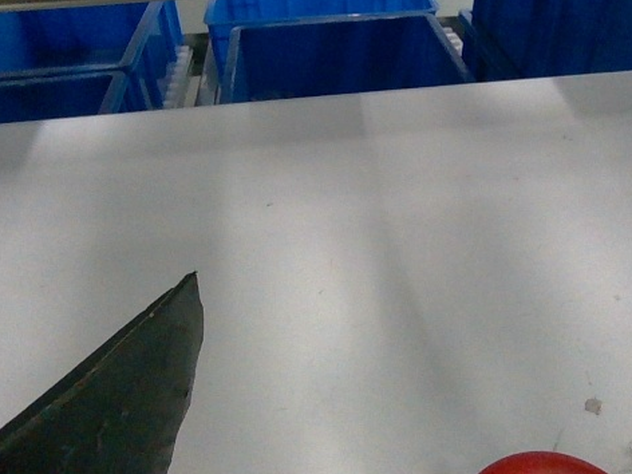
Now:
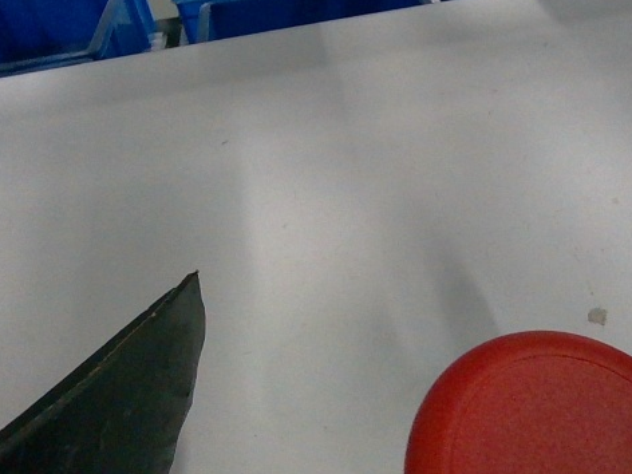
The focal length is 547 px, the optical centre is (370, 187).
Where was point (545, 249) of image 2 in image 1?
[551, 338]
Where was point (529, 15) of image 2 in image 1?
[551, 105]
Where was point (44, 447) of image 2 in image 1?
on the gripper
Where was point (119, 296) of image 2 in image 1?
hidden
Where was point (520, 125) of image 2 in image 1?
[536, 214]
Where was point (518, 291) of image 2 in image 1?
[525, 375]
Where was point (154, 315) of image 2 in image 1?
on the gripper
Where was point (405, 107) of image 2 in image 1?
[433, 187]
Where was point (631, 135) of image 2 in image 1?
out of view
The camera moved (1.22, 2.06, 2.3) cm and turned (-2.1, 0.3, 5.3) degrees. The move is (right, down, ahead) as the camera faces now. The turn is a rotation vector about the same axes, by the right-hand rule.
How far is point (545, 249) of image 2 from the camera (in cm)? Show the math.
Same point in image 1: (551, 338)
Lens distortion: small
Without the rotation = (551, 338) rotated by (2.1, -0.3, -5.3) degrees = (558, 299)
Shift in y = 299 − 249 = 50 px
Pixels from centre = 299 − 187 = 112 px
Depth = (focal length × move down − pixels from centre × move ahead) / shift = (547 × 2.06 − 112 × 2.3) / 50 = (1126.82 − 257.6) / 50 = 869.22 / 50 = 17.4 cm
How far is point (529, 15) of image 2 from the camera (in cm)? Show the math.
Same point in image 1: (551, 105)
Lens distortion: small
Without the rotation = (551, 105) rotated by (2.1, -0.3, -5.3) degrees = (540, 68)
Shift in y = 68 − 15 = 53 px
Pixels from centre = 68 − 187 = -119 px
Depth = (focal length × move down − pixels from centre × move ahead) / shift = (547 × 2.06 − (-119) × 2.3) / 53 = (1126.82 − (-273.7)) / 53 = 1400.52 / 53 = 26.4 cm
